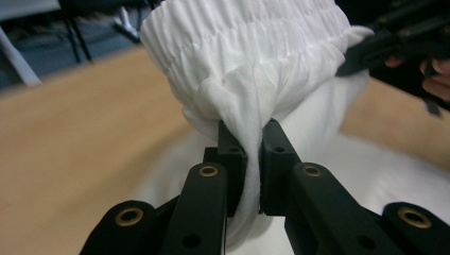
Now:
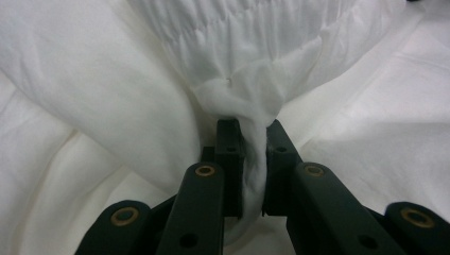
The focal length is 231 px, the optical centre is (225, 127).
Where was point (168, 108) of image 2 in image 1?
[141, 183]
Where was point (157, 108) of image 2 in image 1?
[135, 183]
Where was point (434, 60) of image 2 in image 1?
hidden
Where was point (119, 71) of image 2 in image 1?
[120, 164]
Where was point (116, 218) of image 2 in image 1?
on the gripper
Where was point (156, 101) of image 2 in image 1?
[136, 179]
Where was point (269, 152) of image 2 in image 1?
on the gripper
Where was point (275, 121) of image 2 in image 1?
on the gripper
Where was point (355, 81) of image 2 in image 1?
hidden
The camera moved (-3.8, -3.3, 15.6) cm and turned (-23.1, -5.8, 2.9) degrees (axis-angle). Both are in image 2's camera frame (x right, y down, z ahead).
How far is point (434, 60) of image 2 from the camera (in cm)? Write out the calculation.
Match in image 1: hidden, so can't triangulate
Estimated depth: about 15.7 cm
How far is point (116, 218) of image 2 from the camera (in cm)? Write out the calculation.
Match in image 1: it moves with the camera, so can't triangulate
Estimated depth: about 5.8 cm
